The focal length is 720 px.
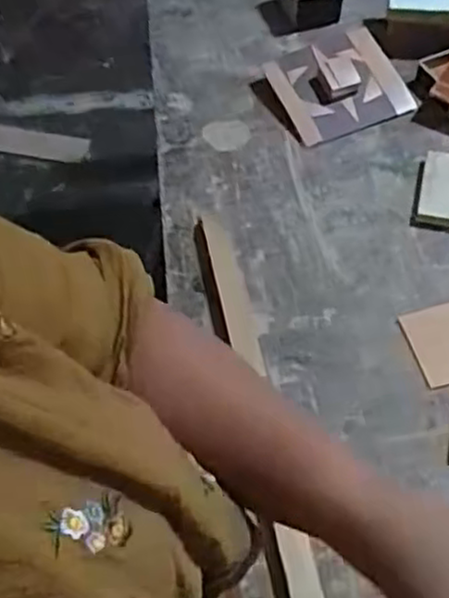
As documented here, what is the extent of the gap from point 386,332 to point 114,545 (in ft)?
1.196

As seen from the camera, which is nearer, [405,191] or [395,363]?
[395,363]

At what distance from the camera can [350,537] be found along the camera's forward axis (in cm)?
32.7

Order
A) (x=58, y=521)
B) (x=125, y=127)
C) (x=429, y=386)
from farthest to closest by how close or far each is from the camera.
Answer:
(x=125, y=127) > (x=429, y=386) > (x=58, y=521)

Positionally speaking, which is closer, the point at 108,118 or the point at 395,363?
the point at 395,363

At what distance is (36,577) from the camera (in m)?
0.237

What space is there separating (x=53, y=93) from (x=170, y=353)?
72.27 inches

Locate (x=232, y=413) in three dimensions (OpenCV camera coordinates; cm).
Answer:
(0.4, 5.8, 37.0)

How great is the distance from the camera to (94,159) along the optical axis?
6.167ft

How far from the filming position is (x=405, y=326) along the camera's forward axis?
1.913 feet

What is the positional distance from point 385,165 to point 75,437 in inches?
19.30

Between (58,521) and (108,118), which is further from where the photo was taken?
(108,118)

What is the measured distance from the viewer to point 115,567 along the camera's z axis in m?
0.267

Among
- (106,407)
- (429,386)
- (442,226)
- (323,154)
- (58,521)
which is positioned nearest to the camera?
(58,521)

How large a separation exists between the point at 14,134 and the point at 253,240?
1398 millimetres

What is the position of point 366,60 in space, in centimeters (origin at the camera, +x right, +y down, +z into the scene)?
(14.7, -24.7, 73.1)

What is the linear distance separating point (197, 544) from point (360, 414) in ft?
0.839

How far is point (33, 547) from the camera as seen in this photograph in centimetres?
23.9

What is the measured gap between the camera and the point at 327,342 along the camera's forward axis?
585 mm

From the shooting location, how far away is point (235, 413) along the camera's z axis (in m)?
0.370

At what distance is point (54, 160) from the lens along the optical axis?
1.878 metres

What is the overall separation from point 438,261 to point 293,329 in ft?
0.463

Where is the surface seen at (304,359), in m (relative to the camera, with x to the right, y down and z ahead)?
(0.064, 0.049, 0.578)
